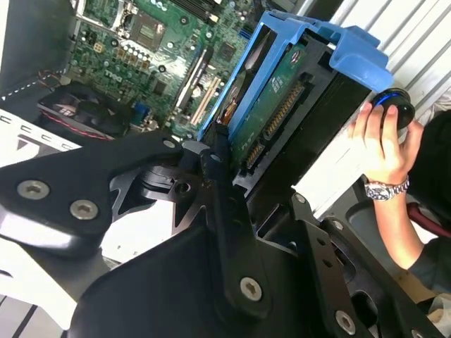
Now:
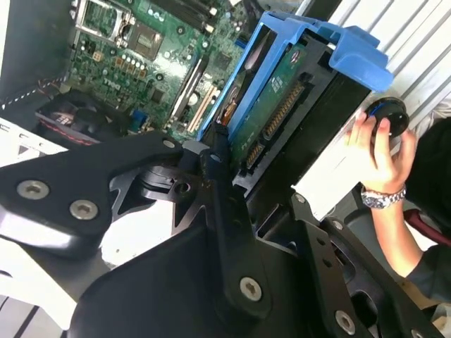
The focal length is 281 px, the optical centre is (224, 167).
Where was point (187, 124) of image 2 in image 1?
[190, 117]
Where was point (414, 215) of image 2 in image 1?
[413, 208]
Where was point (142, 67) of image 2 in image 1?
[144, 58]
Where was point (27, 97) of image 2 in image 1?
[27, 89]
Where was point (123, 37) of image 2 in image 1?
[125, 27]
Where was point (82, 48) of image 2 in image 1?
[83, 38]
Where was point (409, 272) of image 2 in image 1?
[410, 264]
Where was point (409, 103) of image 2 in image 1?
[413, 94]
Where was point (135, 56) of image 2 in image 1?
[137, 47]
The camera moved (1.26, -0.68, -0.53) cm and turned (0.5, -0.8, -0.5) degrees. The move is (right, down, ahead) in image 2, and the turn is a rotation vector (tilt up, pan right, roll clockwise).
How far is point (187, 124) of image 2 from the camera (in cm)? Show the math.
Same point in image 1: (190, 117)
Lens distortion: small
With the camera's turn undone = (190, 117) rotated by (-0.5, 0.8, 0.5) degrees = (194, 119)
Disparity in x = 194 - 187 = 7 px, too small to triangulate
Estimated depth ~ 45.5 cm
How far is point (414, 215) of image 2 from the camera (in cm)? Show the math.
Same point in image 1: (413, 208)
Lens distortion: small
With the camera's turn undone = (413, 208) rotated by (-0.5, 0.8, 0.5) degrees = (419, 213)
Disparity in x = 419 - 414 = 5 px, too small to triangulate
Estimated depth ~ 90.6 cm
